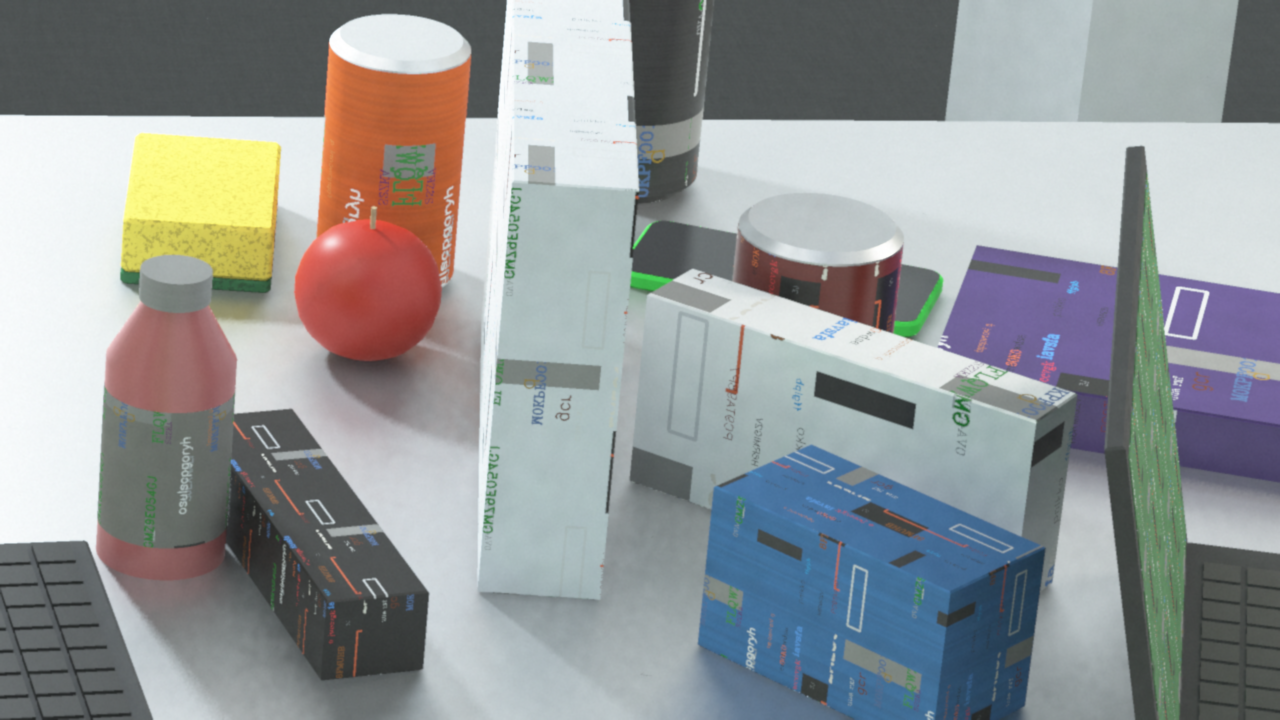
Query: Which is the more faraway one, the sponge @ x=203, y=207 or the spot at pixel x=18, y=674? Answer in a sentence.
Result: Of the pair the sponge @ x=203, y=207 and the spot at pixel x=18, y=674, the one farther out is the sponge @ x=203, y=207.
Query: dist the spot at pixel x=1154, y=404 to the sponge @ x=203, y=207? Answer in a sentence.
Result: A string stretched from the spot at pixel x=1154, y=404 to the sponge @ x=203, y=207 would measure 0.55 m.
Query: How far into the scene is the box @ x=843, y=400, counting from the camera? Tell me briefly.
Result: The box @ x=843, y=400 is at a depth of 2.38 m.
